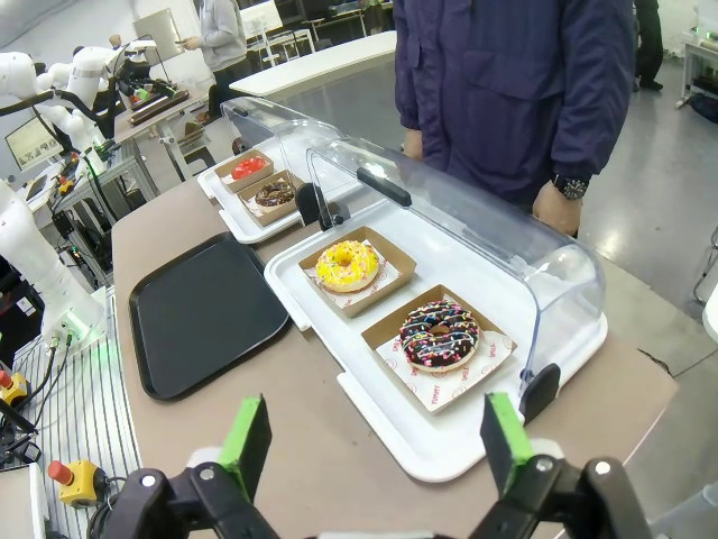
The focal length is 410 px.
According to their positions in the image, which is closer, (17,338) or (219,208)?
(219,208)

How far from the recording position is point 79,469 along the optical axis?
543mm

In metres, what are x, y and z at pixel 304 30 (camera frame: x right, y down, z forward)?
(-0.632, -2.829, 4.024)

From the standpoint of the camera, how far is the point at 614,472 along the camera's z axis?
0.08m

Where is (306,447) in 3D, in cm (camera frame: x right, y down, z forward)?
(-6.0, 19.2, 43.0)

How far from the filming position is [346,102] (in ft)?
12.75

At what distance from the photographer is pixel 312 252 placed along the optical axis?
0.66 meters

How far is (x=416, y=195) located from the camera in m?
0.40

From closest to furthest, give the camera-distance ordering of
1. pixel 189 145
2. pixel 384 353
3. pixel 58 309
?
1. pixel 384 353
2. pixel 58 309
3. pixel 189 145

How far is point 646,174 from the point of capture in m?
1.90

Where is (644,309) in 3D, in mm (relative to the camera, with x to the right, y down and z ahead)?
(1058, 117, 1241)

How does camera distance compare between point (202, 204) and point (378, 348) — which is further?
point (202, 204)

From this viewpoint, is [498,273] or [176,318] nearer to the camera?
[498,273]

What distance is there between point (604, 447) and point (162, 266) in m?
0.81

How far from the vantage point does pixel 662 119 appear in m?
2.36

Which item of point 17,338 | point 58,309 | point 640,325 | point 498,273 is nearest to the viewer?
point 498,273

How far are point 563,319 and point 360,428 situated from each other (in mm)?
248

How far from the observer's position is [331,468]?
1.331ft

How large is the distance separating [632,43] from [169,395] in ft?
2.82

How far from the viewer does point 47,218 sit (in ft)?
6.14

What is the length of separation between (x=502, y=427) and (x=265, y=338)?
1.560 ft

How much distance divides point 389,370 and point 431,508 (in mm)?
172

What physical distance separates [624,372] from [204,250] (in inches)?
29.67
